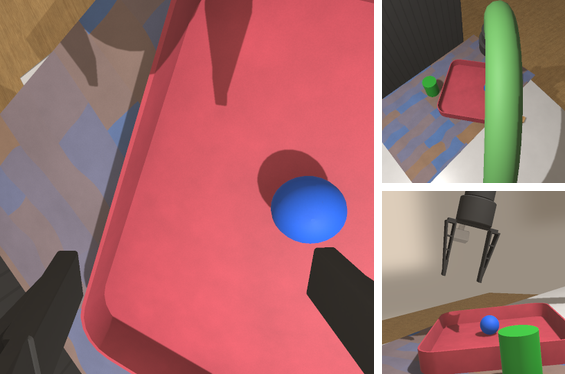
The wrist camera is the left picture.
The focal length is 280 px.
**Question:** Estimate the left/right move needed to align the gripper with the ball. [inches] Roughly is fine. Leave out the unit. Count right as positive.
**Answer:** +3

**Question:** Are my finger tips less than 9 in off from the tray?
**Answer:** Yes

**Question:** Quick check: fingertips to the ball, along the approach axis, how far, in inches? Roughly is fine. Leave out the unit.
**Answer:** 3

